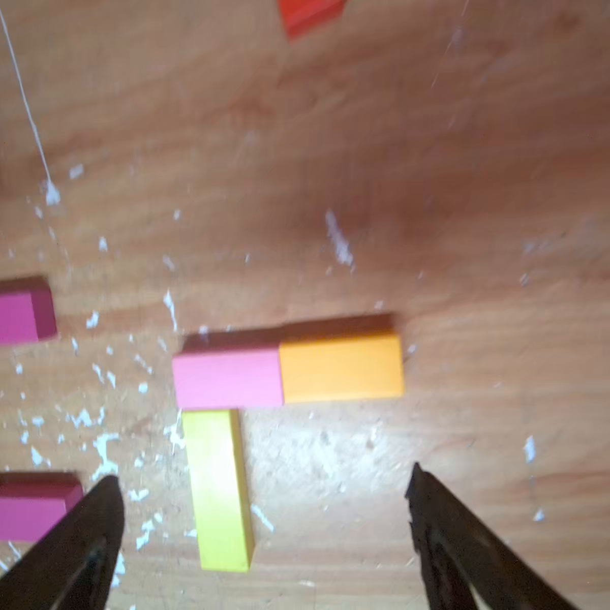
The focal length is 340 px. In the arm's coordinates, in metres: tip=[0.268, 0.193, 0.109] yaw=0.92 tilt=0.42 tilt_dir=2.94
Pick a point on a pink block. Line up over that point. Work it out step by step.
Pink block: pixel (227, 377)
Where the gripper would land: (300, 388)
Gap right in the picture ≈ -0.040 m
Gap up in the picture ≈ 0.003 m
Picture right, in the arm's axes = (cos(yaw), sin(yaw)) = (cos(0.92), sin(0.92)) = (0.606, 0.796)
Picture up, in the arm's axes = (-sin(yaw), cos(yaw)) = (-0.796, 0.606)
Move = gap right * picture right + gap up * picture up = -0.040 * (0.606, 0.796) + 0.003 * (-0.796, 0.606) = (-0.027, -0.030) m
New position = tip + move = (0.268, 0.193) + (-0.027, -0.030) = (0.241, 0.163) m
Distance to move = sqrt((-0.027)^2 + (-0.030)^2) = 0.040 m
Lined up already (within 0.02 m)? 0.040 >= 0.02, so no
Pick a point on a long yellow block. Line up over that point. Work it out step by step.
Long yellow block: pixel (345, 367)
Where the gripper would land: (300, 388)
Gap right in the picture ≈ 0.022 m
Gap up in the picture ≈ 0.012 m
Picture right, in the arm's axes = (cos(yaw), sin(yaw)) = (cos(0.92), sin(0.92)) = (0.606, 0.796)
Picture up, in the arm's axes = (-sin(yaw), cos(yaw)) = (-0.796, 0.606)
Move = gap right * picture right + gap up * picture up = 0.022 * (0.606, 0.796) + 0.012 * (-0.796, 0.606) = (0.004, 0.025) m
New position = tip + move = (0.268, 0.193) + (0.004, 0.025) = (0.272, 0.218) m
Distance to move = sqrt(0.004^2 + 0.025^2) = 0.025 m
Lined up already (within 0.02 m)? 0.025 >= 0.02, so no
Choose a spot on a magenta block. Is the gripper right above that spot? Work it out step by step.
Magenta block: pixel (10, 318)
Where the gripper would land: (300, 388)
Gap right in the picture ≈ -0.175 m
Gap up in the picture ≈ 0.029 m
Picture right, in the arm's axes = (cos(yaw), sin(yaw)) = (cos(0.92), sin(0.92)) = (0.606, 0.796)
Picture up, in the arm's axes = (-sin(yaw), cos(yaw)) = (-0.796, 0.606)
Move = gap right * picture right + gap up * picture up = -0.175 * (0.606, 0.796) + 0.029 * (-0.796, 0.606) = (-0.129, -0.122) m
New position = tip + move = (0.268, 0.193) + (-0.129, -0.122) = (0.139, 0.071) m
Distance to move = sqrt((-0.129)^2 + (-0.122)^2) = 0.178 m
Lined up (within 0.02 m)? 0.178 >= 0.02, so no
